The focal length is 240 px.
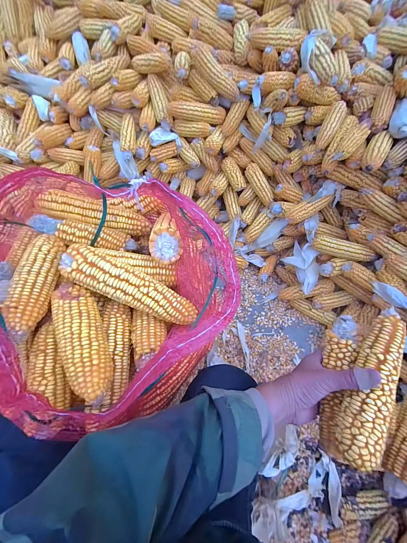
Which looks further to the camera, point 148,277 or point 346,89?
point 346,89

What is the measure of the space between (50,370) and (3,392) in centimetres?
5.1

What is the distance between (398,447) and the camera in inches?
11.52

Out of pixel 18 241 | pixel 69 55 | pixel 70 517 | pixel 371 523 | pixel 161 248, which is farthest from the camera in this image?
pixel 69 55

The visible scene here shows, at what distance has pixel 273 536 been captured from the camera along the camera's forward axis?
54.0cm

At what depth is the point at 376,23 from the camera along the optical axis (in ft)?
2.22

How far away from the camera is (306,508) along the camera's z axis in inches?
22.77

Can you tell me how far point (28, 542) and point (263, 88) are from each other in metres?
0.86

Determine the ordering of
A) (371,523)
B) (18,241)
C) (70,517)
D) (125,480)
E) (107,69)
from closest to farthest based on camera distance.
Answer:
(70,517) < (125,480) < (18,241) < (371,523) < (107,69)

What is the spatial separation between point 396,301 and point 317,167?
423 millimetres

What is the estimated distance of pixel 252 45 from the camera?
603 millimetres

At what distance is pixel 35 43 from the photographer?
767mm

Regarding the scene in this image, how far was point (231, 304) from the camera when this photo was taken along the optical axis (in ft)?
1.00

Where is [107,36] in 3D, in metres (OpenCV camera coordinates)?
(-0.271, -0.667, 0.675)

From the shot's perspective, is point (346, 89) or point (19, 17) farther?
point (19, 17)

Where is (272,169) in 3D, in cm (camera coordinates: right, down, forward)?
(22.5, -33.3, 77.4)

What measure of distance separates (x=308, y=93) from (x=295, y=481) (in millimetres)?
982

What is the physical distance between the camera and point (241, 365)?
2.468 feet

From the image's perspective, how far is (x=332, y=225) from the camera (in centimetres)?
75.7

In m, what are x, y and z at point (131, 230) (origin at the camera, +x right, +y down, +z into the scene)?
(-0.122, -0.069, 0.405)

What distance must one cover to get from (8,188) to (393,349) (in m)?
0.52

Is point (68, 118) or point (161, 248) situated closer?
point (161, 248)

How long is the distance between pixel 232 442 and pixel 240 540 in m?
0.07
